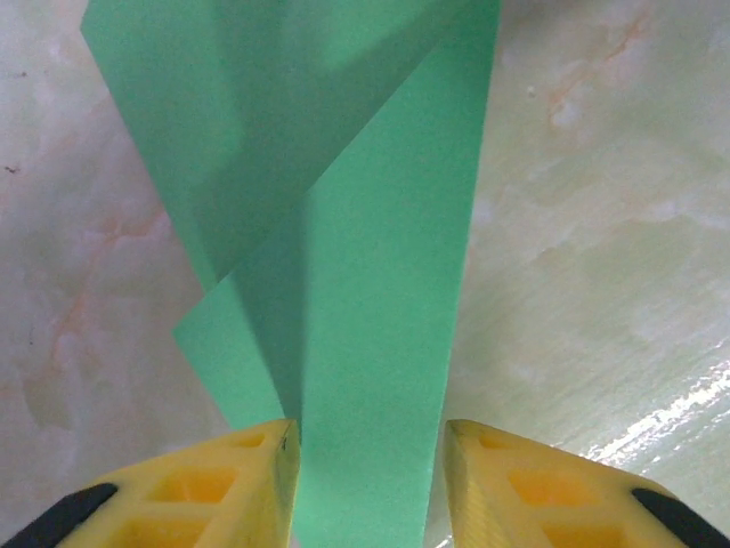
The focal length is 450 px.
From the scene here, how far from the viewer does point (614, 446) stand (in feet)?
0.346

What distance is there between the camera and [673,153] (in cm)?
10.6

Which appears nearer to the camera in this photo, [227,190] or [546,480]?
[546,480]

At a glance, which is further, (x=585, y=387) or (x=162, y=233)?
(x=162, y=233)

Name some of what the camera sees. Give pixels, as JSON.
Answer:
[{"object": "green paper", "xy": [376, 297]}]

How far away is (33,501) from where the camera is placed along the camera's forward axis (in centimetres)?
13.3

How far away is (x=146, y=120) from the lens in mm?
131

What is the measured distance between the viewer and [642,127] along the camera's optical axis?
0.107 metres

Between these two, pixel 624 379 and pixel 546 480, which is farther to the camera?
pixel 624 379

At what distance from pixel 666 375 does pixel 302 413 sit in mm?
87

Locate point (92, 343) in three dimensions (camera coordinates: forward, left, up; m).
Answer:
(0.132, 0.081, -0.021)

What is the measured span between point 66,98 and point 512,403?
0.513ft

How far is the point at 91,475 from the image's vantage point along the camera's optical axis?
0.130m

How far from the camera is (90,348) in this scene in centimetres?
13.2

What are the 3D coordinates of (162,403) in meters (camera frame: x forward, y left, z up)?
(0.127, 0.058, -0.037)

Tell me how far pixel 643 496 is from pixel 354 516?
70mm

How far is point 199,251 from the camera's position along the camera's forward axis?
0.415 feet

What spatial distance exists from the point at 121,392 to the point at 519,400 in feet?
0.363
